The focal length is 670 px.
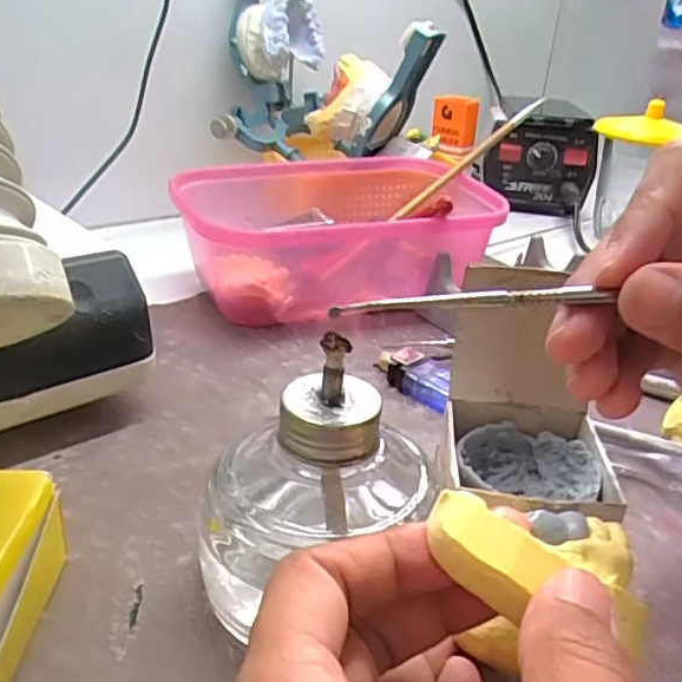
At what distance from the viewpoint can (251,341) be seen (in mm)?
365

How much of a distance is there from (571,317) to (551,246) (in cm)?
45.8

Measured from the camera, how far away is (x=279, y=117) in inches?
21.51

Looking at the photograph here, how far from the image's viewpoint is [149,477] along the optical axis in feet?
0.850

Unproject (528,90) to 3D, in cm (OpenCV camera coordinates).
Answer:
(28.8, -38.6, 102.5)

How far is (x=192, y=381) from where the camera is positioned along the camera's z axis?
32.6 cm

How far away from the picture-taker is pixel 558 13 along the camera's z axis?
80.9 centimetres

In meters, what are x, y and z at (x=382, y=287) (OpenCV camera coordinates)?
(0.027, -0.034, 0.423)

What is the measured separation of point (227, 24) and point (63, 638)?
1.468 feet

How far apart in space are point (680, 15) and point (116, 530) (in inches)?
34.71

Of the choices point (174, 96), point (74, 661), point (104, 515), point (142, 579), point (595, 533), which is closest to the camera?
point (595, 533)

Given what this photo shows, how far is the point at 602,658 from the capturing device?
11.3 centimetres

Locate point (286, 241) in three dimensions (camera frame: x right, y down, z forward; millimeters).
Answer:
(-28, -51, 344)

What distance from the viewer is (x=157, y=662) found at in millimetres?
187

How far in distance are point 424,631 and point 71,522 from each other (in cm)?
13.4

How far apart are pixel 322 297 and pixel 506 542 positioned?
265 millimetres

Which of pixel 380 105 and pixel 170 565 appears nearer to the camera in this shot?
pixel 170 565

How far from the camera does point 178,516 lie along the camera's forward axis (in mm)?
239

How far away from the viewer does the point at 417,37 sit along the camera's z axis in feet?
1.485

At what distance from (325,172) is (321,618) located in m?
0.361

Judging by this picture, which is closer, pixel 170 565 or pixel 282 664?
pixel 282 664

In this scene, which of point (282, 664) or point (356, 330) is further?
point (356, 330)

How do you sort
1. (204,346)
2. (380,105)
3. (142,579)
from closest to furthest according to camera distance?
(142,579)
(204,346)
(380,105)
